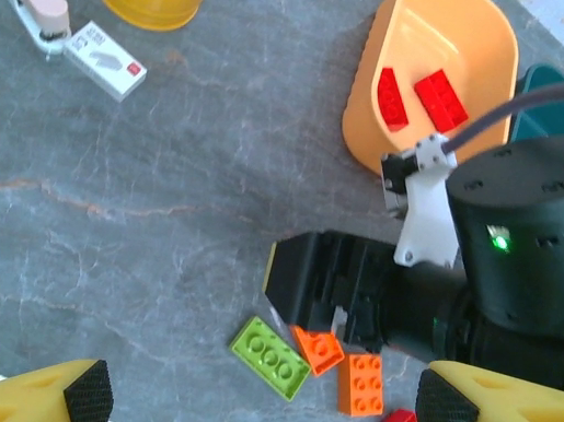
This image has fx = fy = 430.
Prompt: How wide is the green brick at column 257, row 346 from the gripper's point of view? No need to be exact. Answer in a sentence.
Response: For the green brick at column 257, row 346, the width is 32 mm.

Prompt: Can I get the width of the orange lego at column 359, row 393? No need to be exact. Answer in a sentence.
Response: Measured across, the orange lego at column 359, row 393 comes to 36 mm.

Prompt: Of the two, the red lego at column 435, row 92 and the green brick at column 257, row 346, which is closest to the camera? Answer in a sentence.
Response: Of the two, the red lego at column 435, row 92 and the green brick at column 257, row 346, the one nearest the camera is the green brick.

